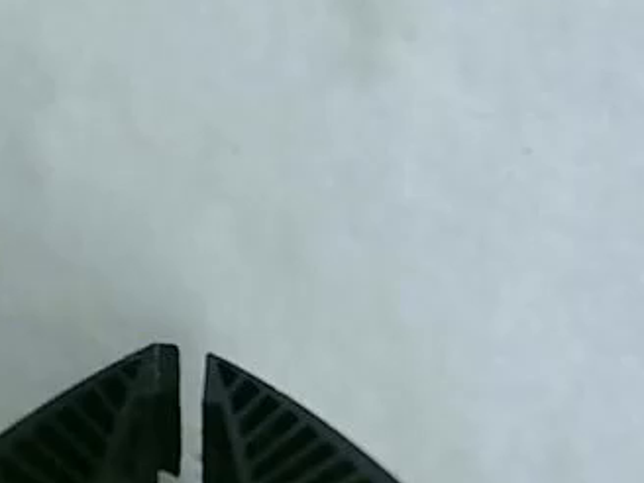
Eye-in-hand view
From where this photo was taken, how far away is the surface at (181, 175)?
0.140 m

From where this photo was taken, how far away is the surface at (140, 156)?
0.139 m

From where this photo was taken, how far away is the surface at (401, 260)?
0.141 m

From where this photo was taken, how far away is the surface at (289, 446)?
0.109 m

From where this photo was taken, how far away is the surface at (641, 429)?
0.142 m

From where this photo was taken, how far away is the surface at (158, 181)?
0.139 m

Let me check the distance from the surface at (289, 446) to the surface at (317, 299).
0.035 m

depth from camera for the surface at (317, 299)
0.140 m

